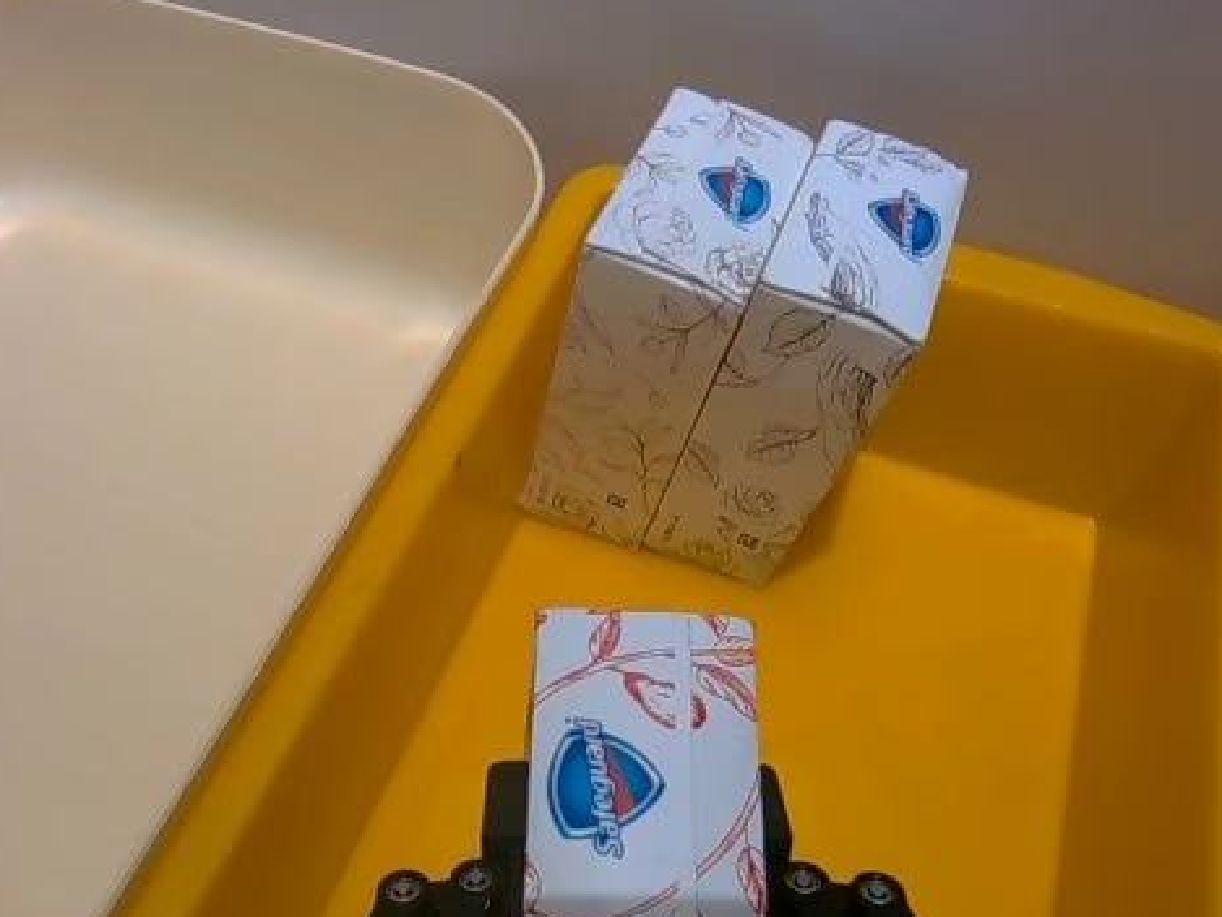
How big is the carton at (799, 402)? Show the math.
Real size: about 11.1 cm
Edges: (724, 571), (913, 148)
Size in the image = sqrt((913 - 724)^2 + (571 - 148)^2) = 463 px
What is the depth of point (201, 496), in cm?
29.7
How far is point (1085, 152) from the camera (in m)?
0.234
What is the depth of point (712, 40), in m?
0.245
